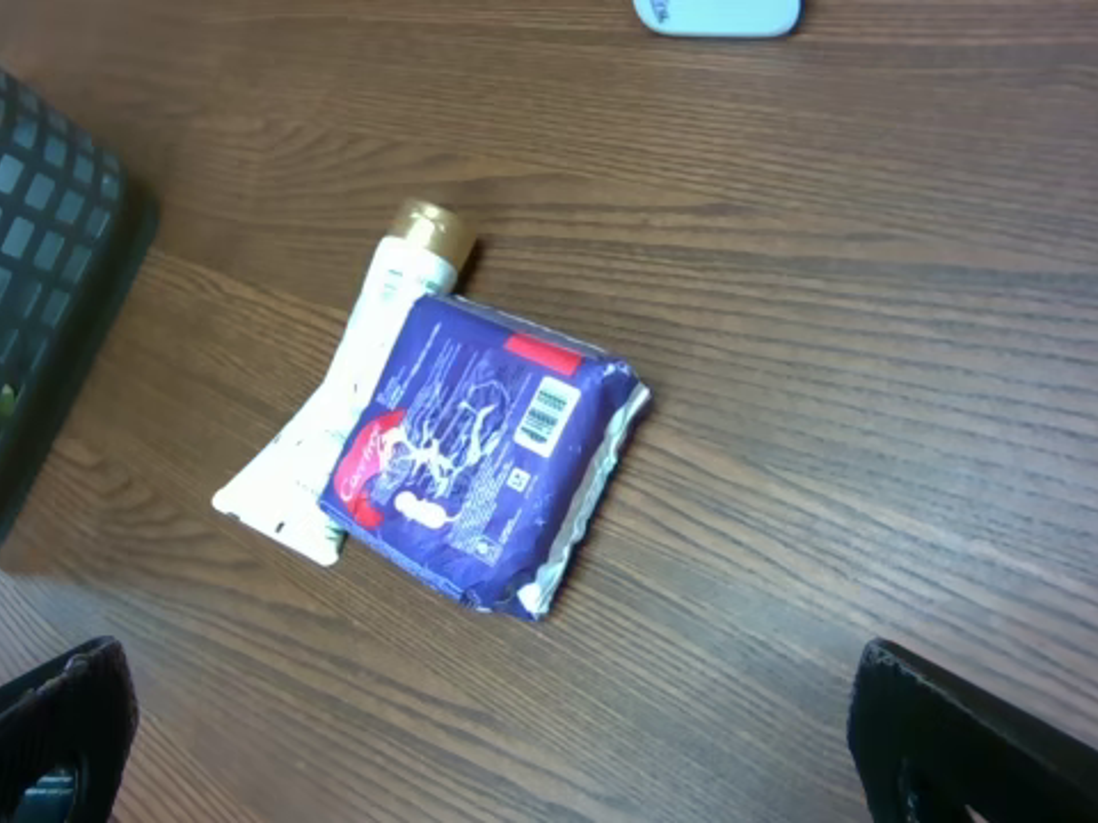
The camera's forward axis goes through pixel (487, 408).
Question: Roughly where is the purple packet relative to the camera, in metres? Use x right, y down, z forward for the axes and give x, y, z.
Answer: (-0.005, 0.024, 0.339)

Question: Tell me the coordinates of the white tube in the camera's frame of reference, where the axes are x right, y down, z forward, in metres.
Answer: (-0.119, 0.047, 0.413)

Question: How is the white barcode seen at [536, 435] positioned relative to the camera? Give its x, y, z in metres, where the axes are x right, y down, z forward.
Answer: (0.022, 0.012, 0.329)

